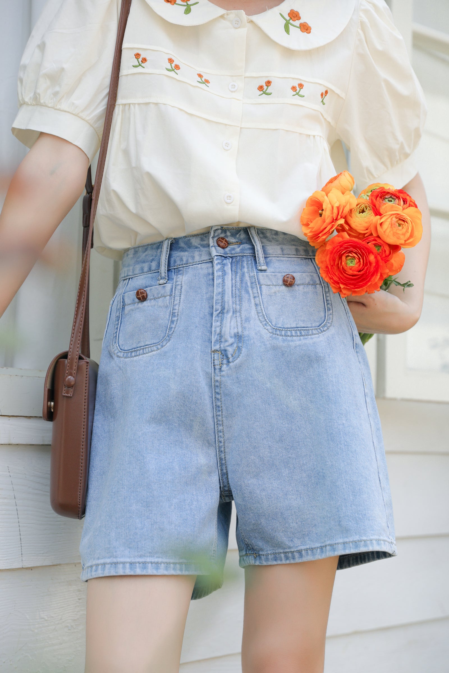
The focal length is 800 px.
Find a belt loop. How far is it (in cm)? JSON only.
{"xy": [164, 261], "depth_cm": 100.8}
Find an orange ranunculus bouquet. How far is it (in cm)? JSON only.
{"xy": [360, 234], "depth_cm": 99.5}
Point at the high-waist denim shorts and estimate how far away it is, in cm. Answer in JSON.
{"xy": [231, 414], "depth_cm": 94.8}
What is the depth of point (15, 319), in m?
1.31
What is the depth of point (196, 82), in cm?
101.6
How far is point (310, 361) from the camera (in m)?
0.96
